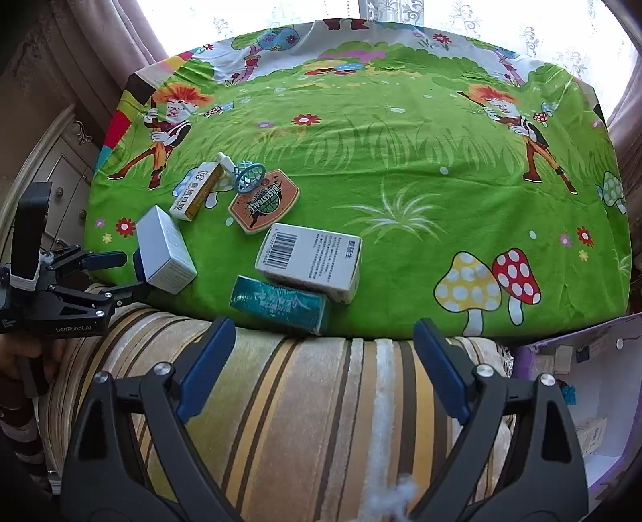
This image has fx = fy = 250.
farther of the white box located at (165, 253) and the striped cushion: The white box.
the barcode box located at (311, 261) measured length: 7 cm.
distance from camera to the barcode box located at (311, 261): 17 cm.
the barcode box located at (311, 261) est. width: 4 cm.
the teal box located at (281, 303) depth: 16 cm.
